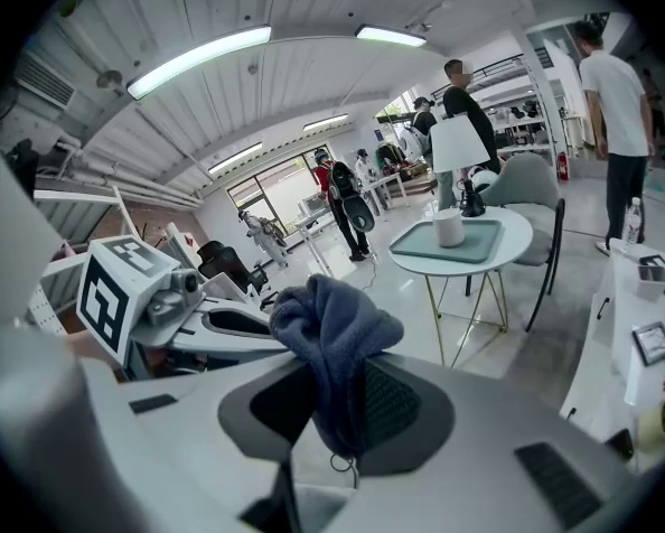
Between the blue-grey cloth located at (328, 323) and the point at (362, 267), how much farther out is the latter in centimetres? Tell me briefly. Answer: 200cm farther.
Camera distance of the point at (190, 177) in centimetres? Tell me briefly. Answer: Somewhere near 271cm.
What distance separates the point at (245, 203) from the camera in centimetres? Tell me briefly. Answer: About 427cm.
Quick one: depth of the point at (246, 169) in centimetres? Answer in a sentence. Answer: It's roughly 396cm from the lens.
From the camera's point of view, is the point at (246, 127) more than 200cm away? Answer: Yes.
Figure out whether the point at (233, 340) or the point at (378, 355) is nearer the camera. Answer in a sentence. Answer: It looks like the point at (378, 355) is nearer.
